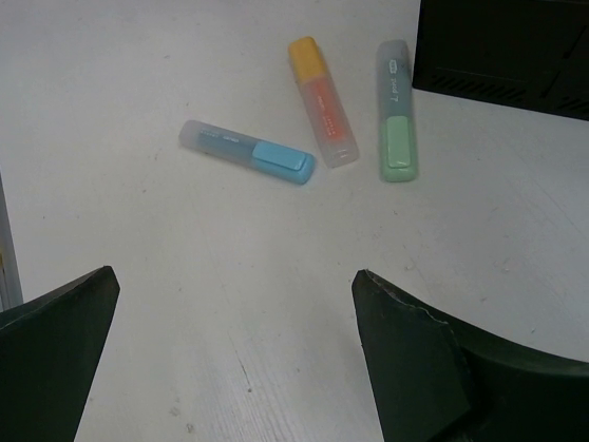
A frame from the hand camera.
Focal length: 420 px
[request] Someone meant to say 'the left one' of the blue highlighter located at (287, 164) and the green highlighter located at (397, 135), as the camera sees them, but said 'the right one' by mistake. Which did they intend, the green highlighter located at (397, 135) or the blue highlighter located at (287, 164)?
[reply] the blue highlighter
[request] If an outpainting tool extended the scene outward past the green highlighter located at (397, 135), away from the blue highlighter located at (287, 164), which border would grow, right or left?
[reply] right
